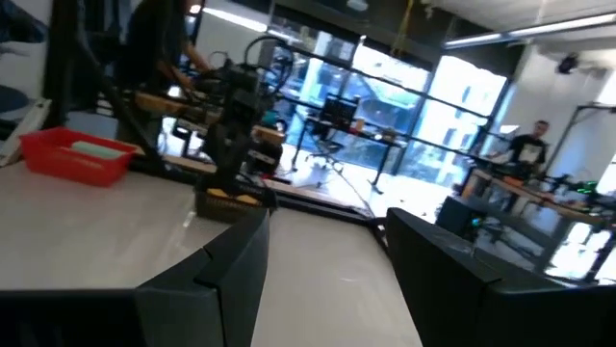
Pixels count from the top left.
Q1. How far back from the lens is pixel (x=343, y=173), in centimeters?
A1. Maybe 447.2cm.

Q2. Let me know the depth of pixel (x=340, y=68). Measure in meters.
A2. That's 4.337m.

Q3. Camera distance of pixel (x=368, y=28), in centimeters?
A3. That's 426.5cm.

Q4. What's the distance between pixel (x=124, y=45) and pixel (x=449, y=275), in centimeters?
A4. I'd say 196.3cm.

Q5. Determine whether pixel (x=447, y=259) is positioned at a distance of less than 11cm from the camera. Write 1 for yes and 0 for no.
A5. 1

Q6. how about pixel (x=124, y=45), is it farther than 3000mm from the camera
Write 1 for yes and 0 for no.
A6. 0

